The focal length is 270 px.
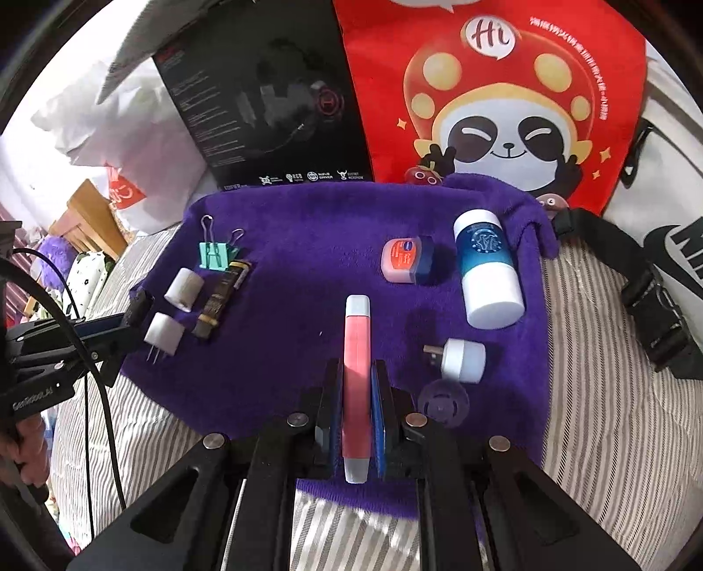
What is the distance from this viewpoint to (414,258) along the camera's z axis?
17.2 cm

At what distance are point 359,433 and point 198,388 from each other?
0.474 feet

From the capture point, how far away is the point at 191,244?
248 mm

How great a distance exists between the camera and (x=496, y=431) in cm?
12.2

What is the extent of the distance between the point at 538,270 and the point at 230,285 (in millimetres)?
229

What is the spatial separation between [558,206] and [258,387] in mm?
280

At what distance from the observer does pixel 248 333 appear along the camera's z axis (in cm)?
19.2

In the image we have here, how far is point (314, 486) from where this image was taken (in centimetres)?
12.0

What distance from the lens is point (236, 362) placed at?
0.18 meters

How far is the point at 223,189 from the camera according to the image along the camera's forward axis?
30.6cm

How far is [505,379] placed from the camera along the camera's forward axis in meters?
0.14

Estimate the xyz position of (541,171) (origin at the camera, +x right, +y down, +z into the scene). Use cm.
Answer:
(14.6, -10.1, 16.0)

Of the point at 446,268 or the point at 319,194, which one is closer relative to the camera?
the point at 446,268

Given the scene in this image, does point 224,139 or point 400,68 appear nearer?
point 400,68

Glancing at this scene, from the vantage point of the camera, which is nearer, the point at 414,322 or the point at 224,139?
the point at 414,322

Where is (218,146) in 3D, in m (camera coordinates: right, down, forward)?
(-0.160, -0.175, 0.246)

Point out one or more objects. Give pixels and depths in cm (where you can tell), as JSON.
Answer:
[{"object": "pink tube", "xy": [357, 360], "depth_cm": 11.4}, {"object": "pink jar", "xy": [407, 259], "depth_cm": 17.3}, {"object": "clear cap", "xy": [443, 402]}, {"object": "white plug adapter", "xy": [164, 334], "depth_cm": 18.3}, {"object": "small white plug", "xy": [462, 360], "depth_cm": 12.9}]

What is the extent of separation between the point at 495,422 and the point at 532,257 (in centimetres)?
10.3
